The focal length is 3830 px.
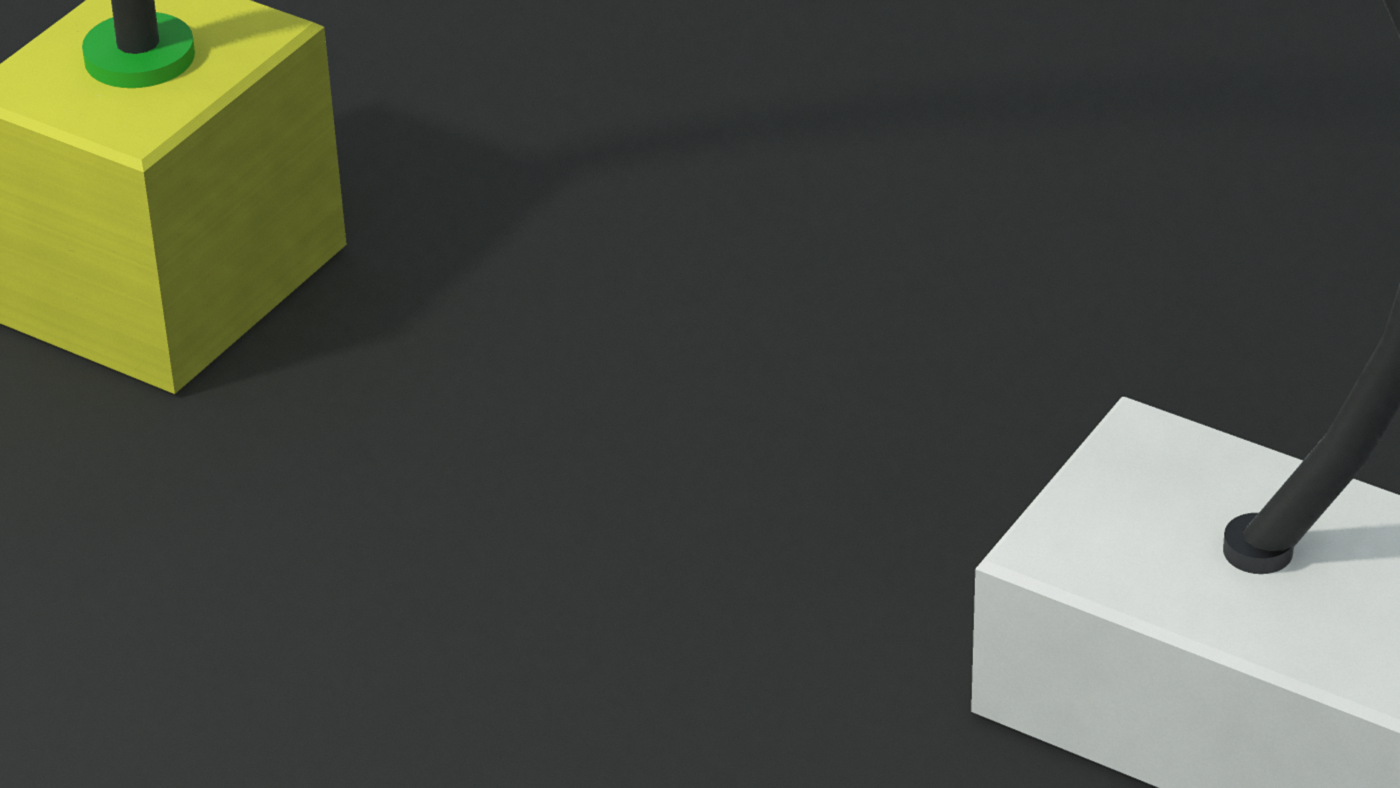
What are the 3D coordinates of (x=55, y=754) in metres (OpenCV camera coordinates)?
(-0.158, 0.088, 0.940)

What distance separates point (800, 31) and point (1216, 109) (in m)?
0.131

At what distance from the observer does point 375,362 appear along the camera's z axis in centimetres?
105.7

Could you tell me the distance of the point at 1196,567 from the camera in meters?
0.907

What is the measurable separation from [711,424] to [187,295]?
0.146m

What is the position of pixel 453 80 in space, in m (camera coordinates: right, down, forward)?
(-0.075, -0.095, 1.164)

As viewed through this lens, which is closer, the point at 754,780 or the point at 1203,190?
the point at 754,780

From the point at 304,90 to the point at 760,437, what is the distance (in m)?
0.158

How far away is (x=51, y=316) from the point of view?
3.467ft

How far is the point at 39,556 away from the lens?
3.272ft

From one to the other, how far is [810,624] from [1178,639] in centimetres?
11.6

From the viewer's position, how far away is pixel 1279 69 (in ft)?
3.799

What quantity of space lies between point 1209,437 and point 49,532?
303 mm

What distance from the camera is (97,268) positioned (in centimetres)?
103.3

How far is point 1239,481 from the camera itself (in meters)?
0.931

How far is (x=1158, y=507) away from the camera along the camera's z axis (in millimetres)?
924

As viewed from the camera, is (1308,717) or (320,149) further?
(320,149)

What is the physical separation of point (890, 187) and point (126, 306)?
22.8 cm

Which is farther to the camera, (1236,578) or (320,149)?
(320,149)

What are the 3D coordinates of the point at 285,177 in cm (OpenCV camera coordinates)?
(-11.4, -6.0, 105.8)

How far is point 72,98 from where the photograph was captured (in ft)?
3.354
